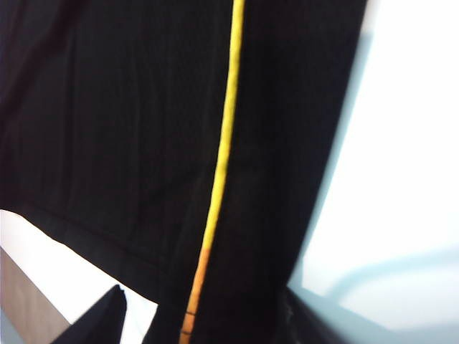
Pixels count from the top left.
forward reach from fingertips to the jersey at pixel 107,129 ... 9.4 cm.
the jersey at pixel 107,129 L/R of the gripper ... Left.
